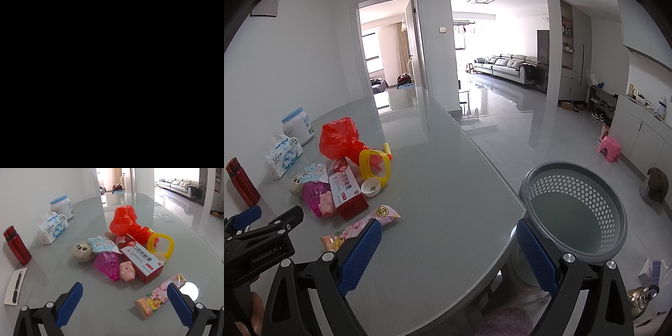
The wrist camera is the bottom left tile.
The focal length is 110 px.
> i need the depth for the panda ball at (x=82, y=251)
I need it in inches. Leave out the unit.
10.7
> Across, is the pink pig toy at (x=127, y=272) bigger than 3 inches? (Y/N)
N.
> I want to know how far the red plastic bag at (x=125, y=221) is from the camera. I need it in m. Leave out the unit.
0.273
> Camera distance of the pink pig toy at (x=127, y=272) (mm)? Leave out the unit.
226
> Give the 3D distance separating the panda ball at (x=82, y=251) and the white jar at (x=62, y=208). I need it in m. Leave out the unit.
0.441
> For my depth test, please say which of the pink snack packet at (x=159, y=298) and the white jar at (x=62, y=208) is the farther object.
white jar
